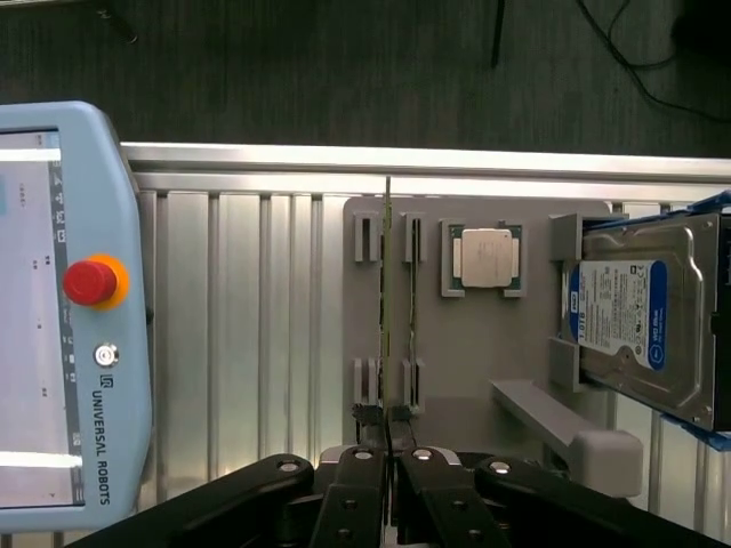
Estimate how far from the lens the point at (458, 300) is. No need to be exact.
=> About 34 centimetres.
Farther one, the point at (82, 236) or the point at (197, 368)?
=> The point at (197, 368).
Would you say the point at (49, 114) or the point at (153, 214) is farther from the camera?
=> The point at (153, 214).
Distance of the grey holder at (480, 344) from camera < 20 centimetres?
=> No.
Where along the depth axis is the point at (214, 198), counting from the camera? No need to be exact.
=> About 35 centimetres.
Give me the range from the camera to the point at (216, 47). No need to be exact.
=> About 117 centimetres.
